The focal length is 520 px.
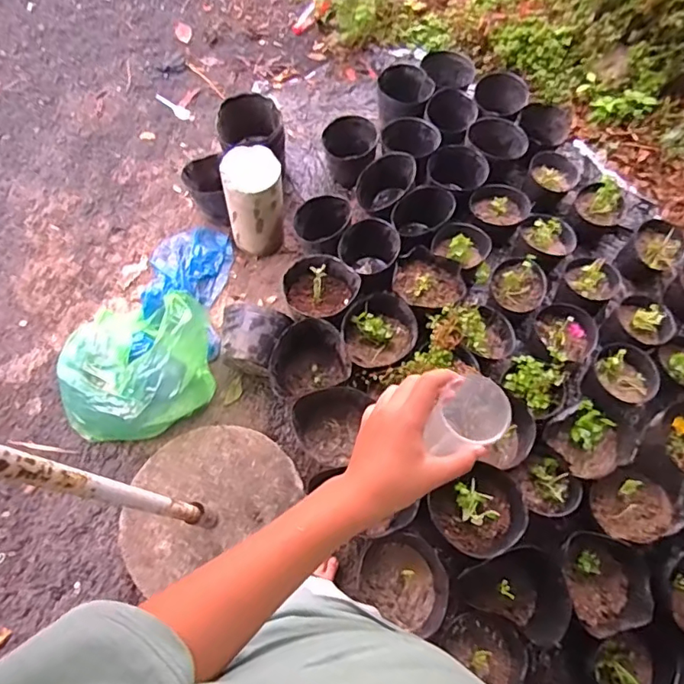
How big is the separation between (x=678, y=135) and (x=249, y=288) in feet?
4.856

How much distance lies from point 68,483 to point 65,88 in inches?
66.57

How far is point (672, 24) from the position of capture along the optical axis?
1592 millimetres

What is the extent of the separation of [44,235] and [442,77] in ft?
4.464

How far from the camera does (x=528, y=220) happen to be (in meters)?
1.485

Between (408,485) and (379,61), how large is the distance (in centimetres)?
184.1

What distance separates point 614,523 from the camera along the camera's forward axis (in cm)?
117.5

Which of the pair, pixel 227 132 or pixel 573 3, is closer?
pixel 227 132

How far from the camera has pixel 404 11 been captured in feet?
6.257

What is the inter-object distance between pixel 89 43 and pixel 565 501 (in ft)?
7.123

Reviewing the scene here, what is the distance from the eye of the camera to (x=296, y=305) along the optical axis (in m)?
1.405

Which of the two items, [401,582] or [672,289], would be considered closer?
[401,582]

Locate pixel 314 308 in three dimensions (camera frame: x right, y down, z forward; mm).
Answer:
(-73, -90, 1408)

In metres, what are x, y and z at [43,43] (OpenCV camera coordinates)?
(-1.090, -1.093, 1.904)

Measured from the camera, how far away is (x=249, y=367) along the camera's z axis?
131.6 centimetres

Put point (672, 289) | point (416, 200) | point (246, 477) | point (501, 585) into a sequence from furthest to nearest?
point (416, 200)
point (672, 289)
point (246, 477)
point (501, 585)

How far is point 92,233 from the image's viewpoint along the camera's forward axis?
5.165ft

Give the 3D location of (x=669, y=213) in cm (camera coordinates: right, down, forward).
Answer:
(103.2, -40.5, 163.8)

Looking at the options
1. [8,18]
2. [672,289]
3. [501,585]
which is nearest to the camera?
[501,585]

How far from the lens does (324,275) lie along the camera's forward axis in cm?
139.2

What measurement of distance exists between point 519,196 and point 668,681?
3.906 feet

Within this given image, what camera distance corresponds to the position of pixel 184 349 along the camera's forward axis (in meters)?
1.186

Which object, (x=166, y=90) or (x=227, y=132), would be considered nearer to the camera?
(x=227, y=132)
